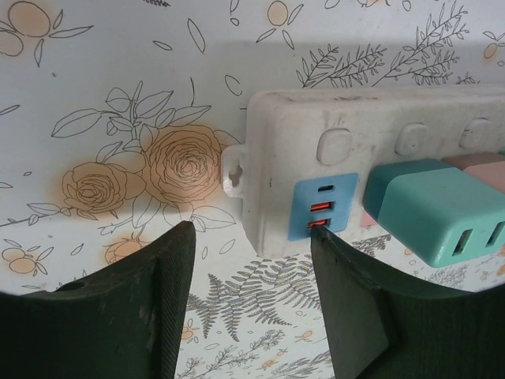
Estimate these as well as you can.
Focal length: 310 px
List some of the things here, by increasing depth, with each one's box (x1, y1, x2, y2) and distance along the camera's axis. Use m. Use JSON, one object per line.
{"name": "teal plug adapter", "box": [364, 159, 505, 268], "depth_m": 0.110}
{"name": "white power strip", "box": [222, 84, 505, 259], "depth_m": 0.120}

